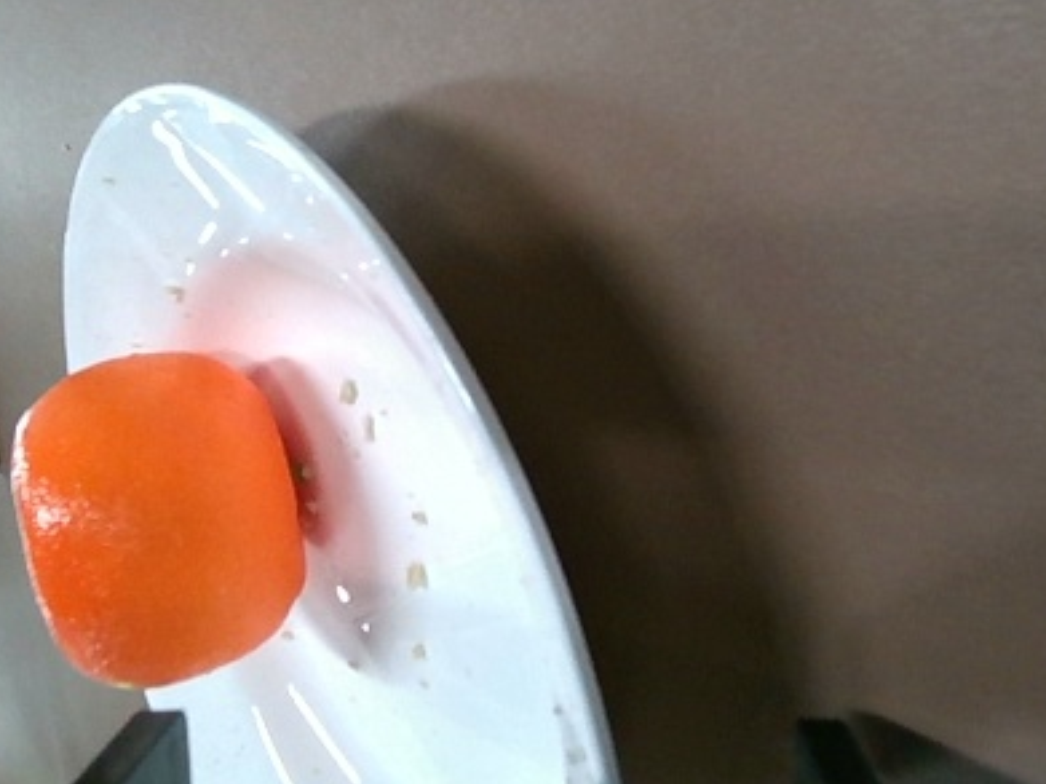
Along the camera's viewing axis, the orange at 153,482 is 8.1 in out.
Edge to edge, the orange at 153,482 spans 2.2 in.
